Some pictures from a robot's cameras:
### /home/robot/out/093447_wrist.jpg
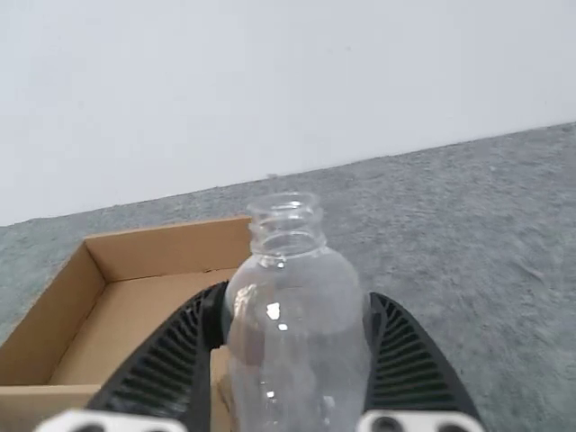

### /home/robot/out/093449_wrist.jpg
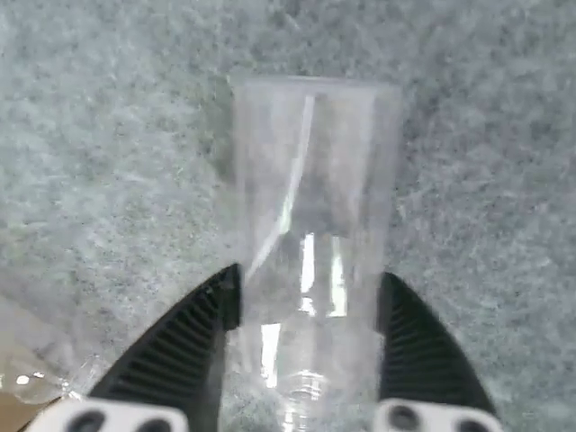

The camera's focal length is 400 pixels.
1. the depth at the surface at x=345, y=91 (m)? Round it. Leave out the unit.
0.12
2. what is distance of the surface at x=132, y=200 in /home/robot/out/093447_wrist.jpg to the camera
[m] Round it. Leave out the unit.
0.52
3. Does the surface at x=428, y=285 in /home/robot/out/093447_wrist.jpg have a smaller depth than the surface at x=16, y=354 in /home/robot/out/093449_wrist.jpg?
no
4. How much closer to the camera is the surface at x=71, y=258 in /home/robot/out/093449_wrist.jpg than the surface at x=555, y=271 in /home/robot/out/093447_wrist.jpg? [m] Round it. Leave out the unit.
0.10
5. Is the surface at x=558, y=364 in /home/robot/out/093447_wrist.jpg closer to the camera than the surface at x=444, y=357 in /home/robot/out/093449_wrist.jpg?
no
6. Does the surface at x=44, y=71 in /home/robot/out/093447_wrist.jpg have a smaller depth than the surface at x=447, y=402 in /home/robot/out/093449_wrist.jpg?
no
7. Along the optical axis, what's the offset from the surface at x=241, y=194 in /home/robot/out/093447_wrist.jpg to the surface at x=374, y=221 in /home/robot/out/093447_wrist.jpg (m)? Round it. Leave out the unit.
-0.12
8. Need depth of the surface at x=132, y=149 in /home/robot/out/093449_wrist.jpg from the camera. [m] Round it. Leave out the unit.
0.15
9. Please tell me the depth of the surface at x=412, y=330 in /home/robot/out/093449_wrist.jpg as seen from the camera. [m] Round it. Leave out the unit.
0.10
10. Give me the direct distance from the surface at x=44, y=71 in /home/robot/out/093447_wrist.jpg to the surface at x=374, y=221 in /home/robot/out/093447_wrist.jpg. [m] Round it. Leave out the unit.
0.39
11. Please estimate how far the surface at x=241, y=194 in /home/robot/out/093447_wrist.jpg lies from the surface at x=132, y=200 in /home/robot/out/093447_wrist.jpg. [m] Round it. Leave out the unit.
0.16
